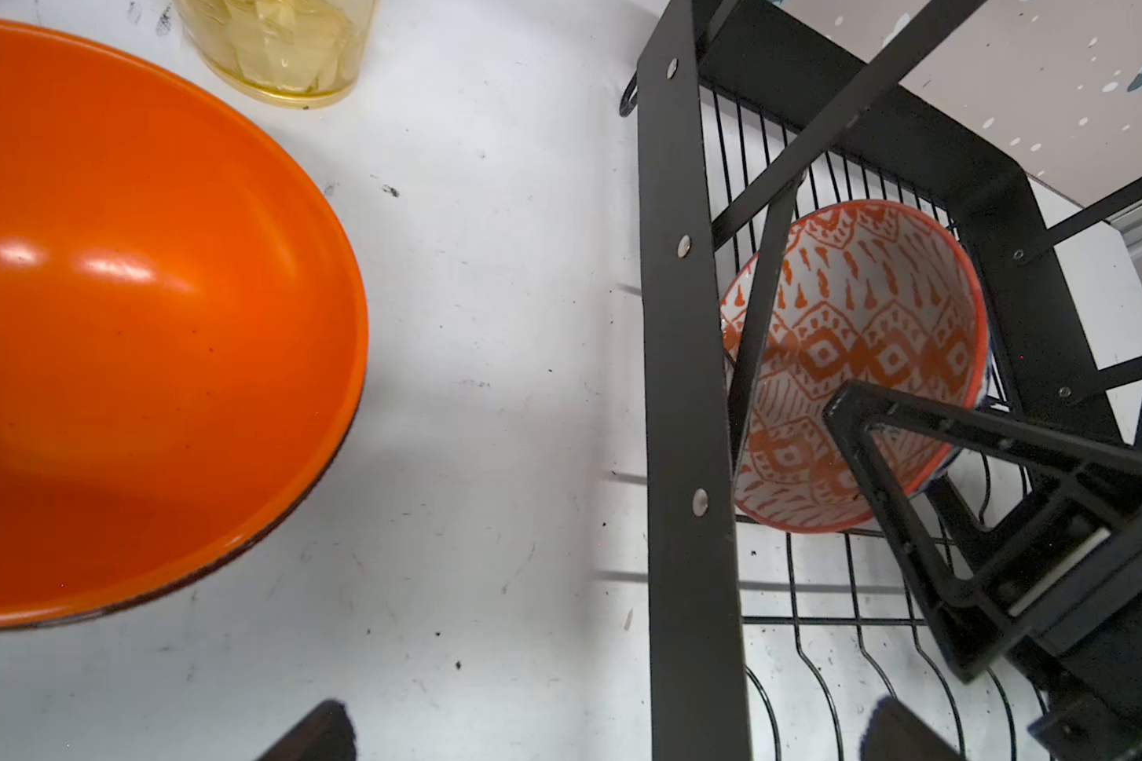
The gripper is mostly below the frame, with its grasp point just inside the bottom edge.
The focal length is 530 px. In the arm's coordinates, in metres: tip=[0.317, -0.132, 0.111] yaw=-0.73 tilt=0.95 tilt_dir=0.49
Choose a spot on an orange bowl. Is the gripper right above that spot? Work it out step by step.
Orange bowl: at (114, 308)
Going straight down, the gripper lands at: (469, 698)
Gap right in the picture ≈ -0.112 m
Gap up in the picture ≈ 0.092 m
Picture right, in the arm's axes = (cos(yaw), sin(yaw)) = (cos(-0.73), sin(-0.73)) = (0.745, -0.667)
Picture up, in the arm's axes = (-sin(yaw), cos(yaw)) = (0.667, 0.745)
Move = gap right * picture right + gap up * picture up = -0.112 * (0.745, -0.667) + 0.092 * (0.667, 0.745) = (-0.022, 0.143) m
New position = tip + move = (0.317, -0.132) + (-0.022, 0.143) = (0.295, 0.011) m
Length of the move = sqrt((-0.022)^2 + 0.143^2) = 0.145 m
Lined up (within 0.02 m)? 0.145 >= 0.02, so no
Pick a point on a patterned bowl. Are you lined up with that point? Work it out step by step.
Patterned bowl: at (878, 315)
Going straight down, the gripper lands at: (469, 698)
Gap right in the picture ≈ 0.133 m
Gap up in the picture ≈ 0.130 m
Picture right, in the arm's axes = (cos(yaw), sin(yaw)) = (cos(-0.73), sin(-0.73)) = (0.745, -0.667)
Picture up, in the arm's axes = (-sin(yaw), cos(yaw)) = (0.667, 0.745)
Move = gap right * picture right + gap up * picture up = 0.133 * (0.745, -0.667) + 0.130 * (0.667, 0.745) = (0.186, 0.008) m
New position = tip + move = (0.317, -0.132) + (0.186, 0.008) = (0.503, -0.124) m
Length of the move = sqrt(0.186^2 + 0.008^2) = 0.186 m
Lined up (within 0.02 m)? 0.186 >= 0.02, so no
